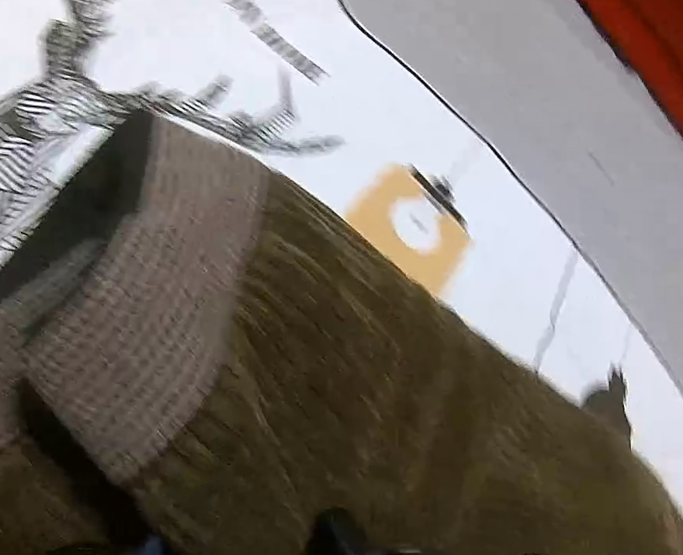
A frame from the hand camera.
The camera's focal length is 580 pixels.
Find the depth of the surface at x=667, y=480. No need to be exact. Tell me briefly.
Answer: The surface at x=667, y=480 sits about 13 inches away.
Is the surface at x=226, y=86 located more distant from the camera compared to the surface at x=619, y=140? Answer yes or no.
Answer: no
Depth to the surface at x=400, y=55, please. No need to be exact. Tell me briefly.
Answer: 15 inches or so.
How far into the scene is the surface at x=583, y=162, counting from the camera? No need to be exact. Tell me briefly.
Answer: It's 18 inches away.
